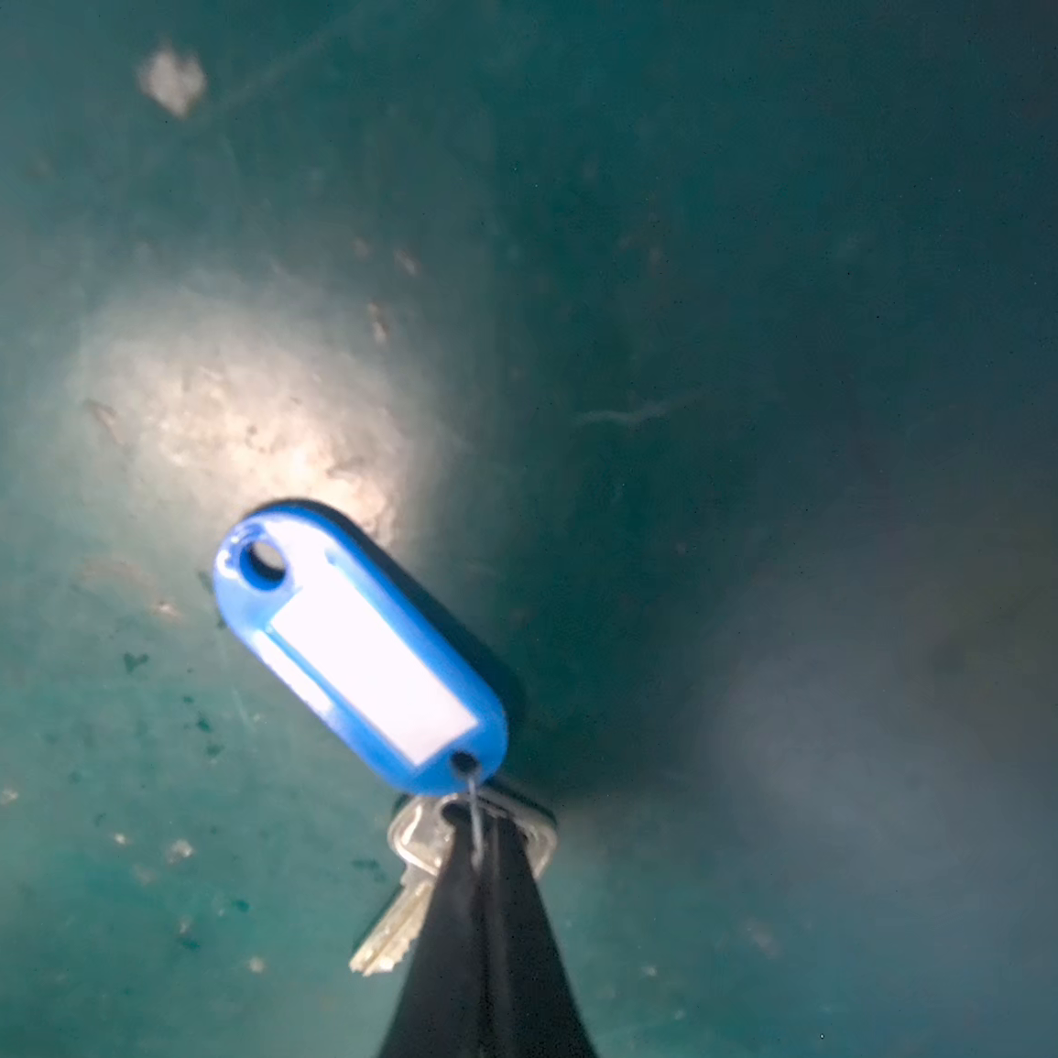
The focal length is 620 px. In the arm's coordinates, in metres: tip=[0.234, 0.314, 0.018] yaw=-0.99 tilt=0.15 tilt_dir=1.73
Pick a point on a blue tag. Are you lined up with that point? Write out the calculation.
Blue tag: at (361, 656)
Spot straight below the gripper: (467, 823)
Error right in the picture ≈ -0.013 m
Error up in the picture ≈ 0.033 m
Picture right, in the arm's axes = (cos(yaw), sin(yaw)) = (cos(-0.99), sin(-0.99)) = (0.549, -0.836)
Picture up, in the arm's axes = (-sin(yaw), cos(yaw)) = (0.836, 0.549)
Move = error right × picture right + error up × picture up = -0.013 × (0.549, -0.836) + 0.033 × (0.836, 0.549) = (0.020, 0.029) m
Goal = tip + move = (0.234, 0.314) + (0.020, 0.029) = (0.254, 0.343) m
Length of the move = √(0.020² + 0.029²) = 0.035 m
Lined up (within 0.02 m)? 0.035 ≥ 0.02, so no
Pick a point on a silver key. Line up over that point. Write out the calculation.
Silver key: at (402, 899)
Spot straight below the gripper: (467, 823)
Error right in the picture ≈ -0.011 m
Error up in the picture ≈ -0.019 m
Picture right, in the arm's axes = (cos(yaw), sin(yaw)) = (cos(-0.99), sin(-0.99)) = (0.549, -0.836)
Picture up, in the arm's axes = (-sin(yaw), cos(yaw)) = (0.836, 0.549)
Move = error right × picture right + error up × picture up = -0.011 × (0.549, -0.836) + (-0.019) × (0.836, 0.549) = (-0.022, -0.001) m
Goal = tip + move = (0.234, 0.314) + (-0.022, -0.001) = (0.212, 0.313) m
Length of the move = √((-0.022)² + (-0.001)²) = 0.022 m
Lined up before moving (within 0.02 m)? 0.022 ≥ 0.02, so no
